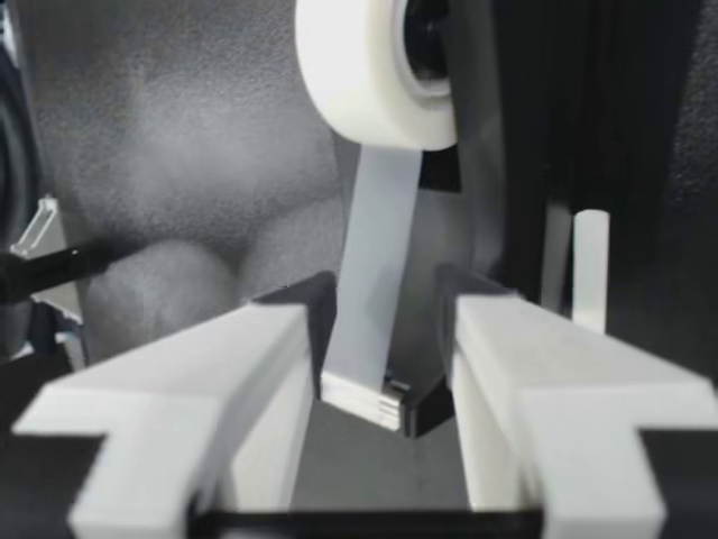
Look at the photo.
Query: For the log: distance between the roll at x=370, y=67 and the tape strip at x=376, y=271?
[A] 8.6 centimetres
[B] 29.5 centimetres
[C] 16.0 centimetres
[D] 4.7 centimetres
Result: D
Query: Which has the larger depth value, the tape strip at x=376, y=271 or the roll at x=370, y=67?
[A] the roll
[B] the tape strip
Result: B
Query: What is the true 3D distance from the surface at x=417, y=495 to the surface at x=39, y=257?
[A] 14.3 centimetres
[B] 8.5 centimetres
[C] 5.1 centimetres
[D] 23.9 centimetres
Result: D
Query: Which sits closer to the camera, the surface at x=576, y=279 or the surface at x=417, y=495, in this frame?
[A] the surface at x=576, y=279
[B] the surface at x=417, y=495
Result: A
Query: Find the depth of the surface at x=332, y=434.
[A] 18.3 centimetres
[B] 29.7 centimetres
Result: B
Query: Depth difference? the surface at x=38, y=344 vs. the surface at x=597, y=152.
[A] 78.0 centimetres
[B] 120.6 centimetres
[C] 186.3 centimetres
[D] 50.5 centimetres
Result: D
